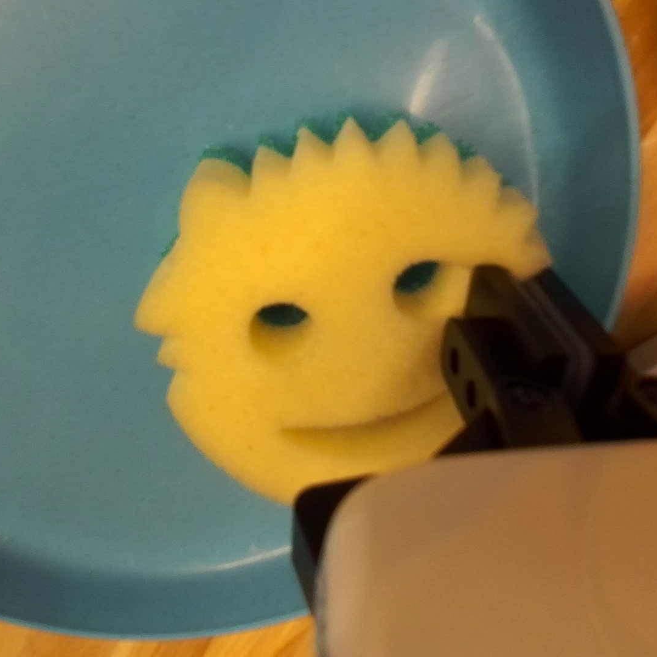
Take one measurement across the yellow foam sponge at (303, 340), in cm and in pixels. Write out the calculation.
Physical span ≈ 9.6 cm
Opposite edges: (231, 474), (414, 137)
Apparent span = sqrt((414 - 231)^2 + (474 - 137)^2) = 383 px
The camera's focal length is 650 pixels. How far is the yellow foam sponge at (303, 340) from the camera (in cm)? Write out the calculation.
Depth = focal length * physical span / apparent span = 650 * 9.6 / 383 = 16.3 cm
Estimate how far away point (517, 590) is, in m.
0.06
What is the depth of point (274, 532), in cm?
23.3
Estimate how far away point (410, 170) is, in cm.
14.0
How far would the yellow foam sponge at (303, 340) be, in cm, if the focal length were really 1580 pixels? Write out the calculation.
Depth = focal length * physical span / apparent span = 1580 * 9.6 / 383 = 39.6 cm
